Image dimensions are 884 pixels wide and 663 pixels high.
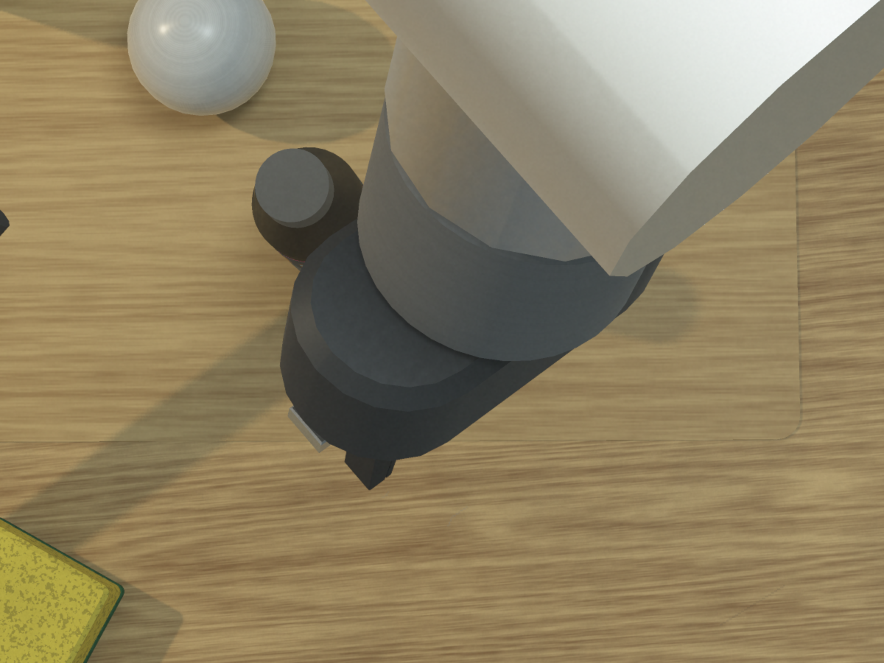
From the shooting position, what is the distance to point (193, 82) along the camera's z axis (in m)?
0.820

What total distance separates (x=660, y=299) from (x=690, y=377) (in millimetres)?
38

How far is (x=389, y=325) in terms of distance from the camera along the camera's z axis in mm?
449

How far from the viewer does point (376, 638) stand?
0.840 m

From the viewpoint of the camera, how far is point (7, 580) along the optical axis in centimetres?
82.9

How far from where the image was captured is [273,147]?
870mm

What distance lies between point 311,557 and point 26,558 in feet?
0.416

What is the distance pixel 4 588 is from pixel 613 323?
29.6cm

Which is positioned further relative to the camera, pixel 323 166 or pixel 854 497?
pixel 854 497

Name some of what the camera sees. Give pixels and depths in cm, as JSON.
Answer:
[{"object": "ball", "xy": [201, 51], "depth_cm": 81.3}]

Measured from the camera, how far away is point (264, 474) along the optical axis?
2.800ft

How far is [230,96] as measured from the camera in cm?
83.1

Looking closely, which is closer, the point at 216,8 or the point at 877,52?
the point at 877,52

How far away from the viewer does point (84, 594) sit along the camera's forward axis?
82.5cm

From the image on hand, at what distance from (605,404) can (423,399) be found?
0.405 meters

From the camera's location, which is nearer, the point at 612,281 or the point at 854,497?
the point at 612,281

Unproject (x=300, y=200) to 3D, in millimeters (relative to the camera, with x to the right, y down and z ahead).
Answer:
(-56, -52, 745)

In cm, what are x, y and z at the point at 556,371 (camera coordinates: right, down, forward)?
(5.2, 1.8, 84.5)
